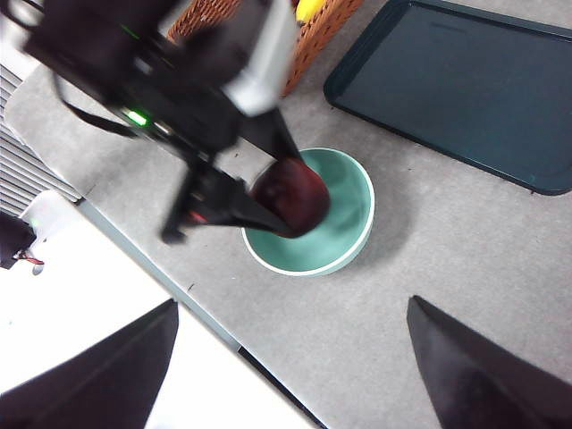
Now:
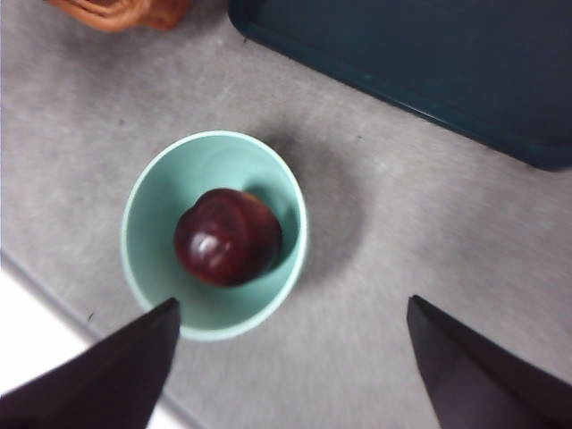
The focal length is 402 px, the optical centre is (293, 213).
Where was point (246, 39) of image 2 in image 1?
[333, 107]
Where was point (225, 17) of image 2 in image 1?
[321, 93]
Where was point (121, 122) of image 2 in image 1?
[236, 155]
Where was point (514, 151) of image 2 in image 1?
[518, 180]
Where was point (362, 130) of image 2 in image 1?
[411, 165]
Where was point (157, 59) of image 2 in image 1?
hidden
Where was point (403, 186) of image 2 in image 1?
[439, 201]
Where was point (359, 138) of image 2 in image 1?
[409, 169]
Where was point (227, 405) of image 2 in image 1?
[292, 354]
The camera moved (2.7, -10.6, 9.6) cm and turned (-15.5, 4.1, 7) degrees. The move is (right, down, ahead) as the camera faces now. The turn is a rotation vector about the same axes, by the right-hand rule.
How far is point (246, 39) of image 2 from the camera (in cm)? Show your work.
Same point in image 1: (333, 107)
Lens distortion: small
With the camera's turn undone = (333, 107) rotated by (15.5, -4.1, -7) degrees = (285, -24)
Shift in y = -24 - 39 = -63 px
Pixels from centre = -24 - 213 = -237 px
Depth = (focal length * move down - pixels from centre * move ahead) / shift = (402 * (-10.6) - (-237) * 9.6) / (-63) = (-4261.2 - (-2275.2)) / (-63) = -1986 / (-63) = 31.5 cm
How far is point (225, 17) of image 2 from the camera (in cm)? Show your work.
Same point in image 1: (321, 93)
Lens distortion: small
With the camera's turn undone = (321, 93) rotated by (15.5, -4.1, -7) degrees = (270, -40)
Shift in y = -40 - 17 = -57 px
Pixels from centre = -40 - 213 = -253 px
Depth = (focal length * move down - pixels from centre * move ahead) / shift = (402 * (-10.6) - (-253) * 9.6) / (-57) = (-4261.2 - (-2428.8)) / (-57) = -1832.4 / (-57) = 32.1 cm
